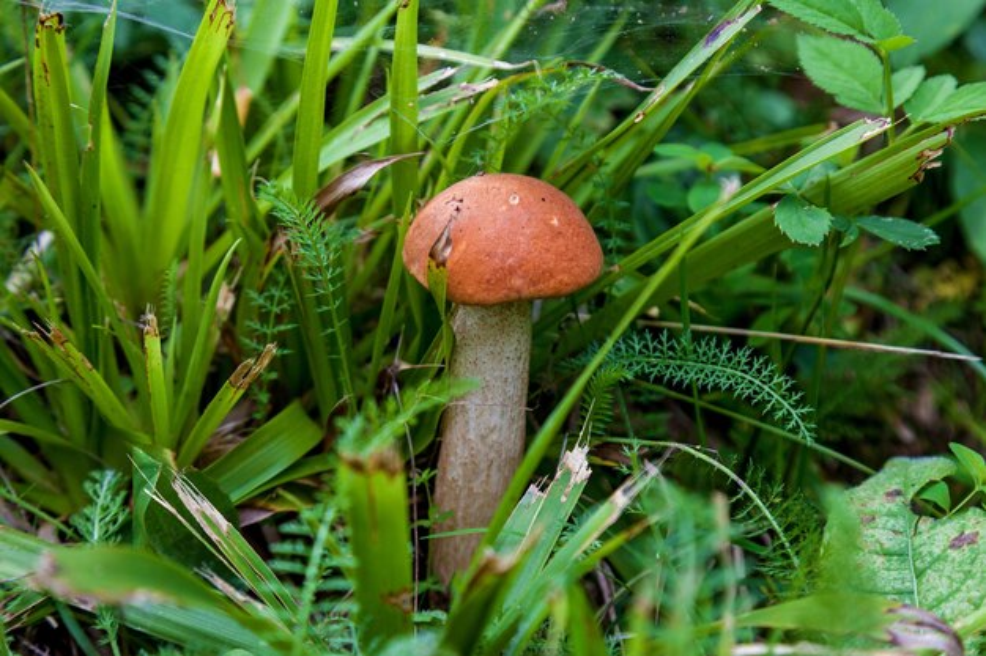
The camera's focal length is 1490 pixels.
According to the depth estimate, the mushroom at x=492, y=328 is 53 cm from the camera.
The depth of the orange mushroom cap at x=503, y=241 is 49 cm.
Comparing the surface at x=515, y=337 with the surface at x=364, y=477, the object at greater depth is the surface at x=515, y=337.
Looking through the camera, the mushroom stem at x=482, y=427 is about 54 cm away.
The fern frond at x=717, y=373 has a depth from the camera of 55 cm.
